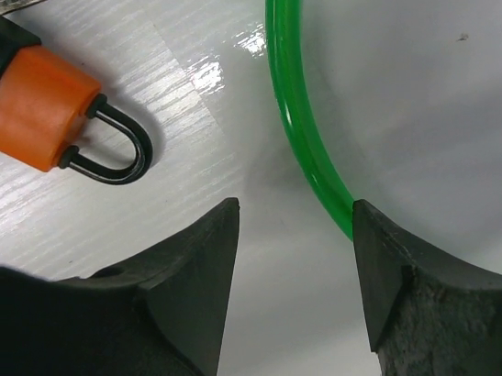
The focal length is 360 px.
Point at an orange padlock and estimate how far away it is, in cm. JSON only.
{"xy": [48, 97], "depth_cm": 12.6}
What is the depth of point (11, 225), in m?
0.168
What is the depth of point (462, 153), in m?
0.158
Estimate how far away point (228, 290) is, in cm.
12.3
